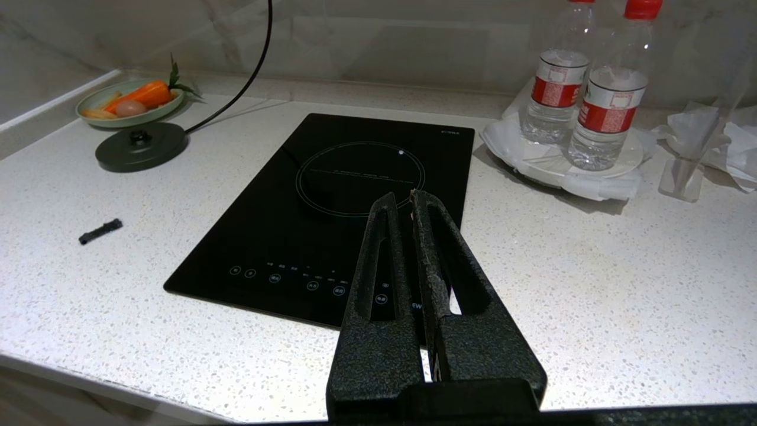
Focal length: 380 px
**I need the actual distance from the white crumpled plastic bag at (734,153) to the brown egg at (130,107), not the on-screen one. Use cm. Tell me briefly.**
Around 98.0 centimeters.

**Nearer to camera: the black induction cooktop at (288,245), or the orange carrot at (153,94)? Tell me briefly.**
Looks like the black induction cooktop.

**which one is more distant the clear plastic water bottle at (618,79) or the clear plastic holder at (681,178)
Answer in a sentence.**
The clear plastic holder is further away.

